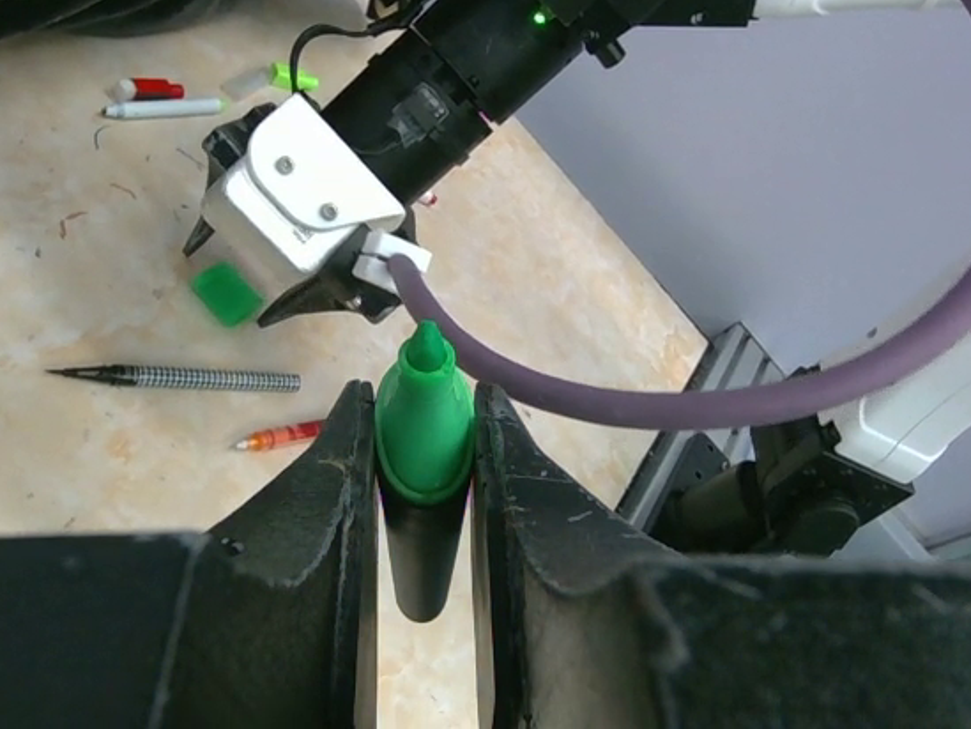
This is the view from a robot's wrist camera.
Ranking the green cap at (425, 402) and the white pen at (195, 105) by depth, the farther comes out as the white pen.
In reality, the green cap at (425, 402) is 16 millimeters wide.
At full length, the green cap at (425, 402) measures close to 30 millimeters.
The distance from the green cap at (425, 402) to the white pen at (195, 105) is 400 millimeters.
